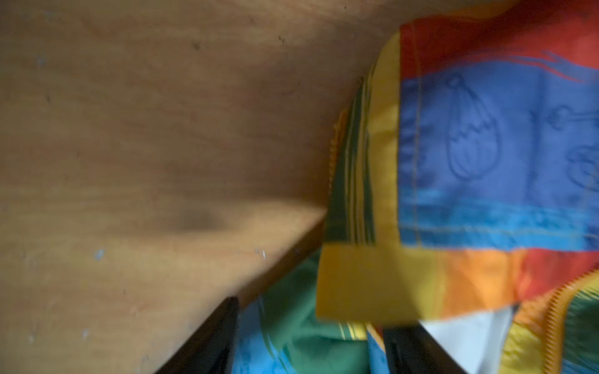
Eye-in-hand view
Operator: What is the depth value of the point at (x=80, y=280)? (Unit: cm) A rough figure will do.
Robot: 11
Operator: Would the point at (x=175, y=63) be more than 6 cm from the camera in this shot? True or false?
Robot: True.
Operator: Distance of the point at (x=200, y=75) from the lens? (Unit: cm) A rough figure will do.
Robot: 12
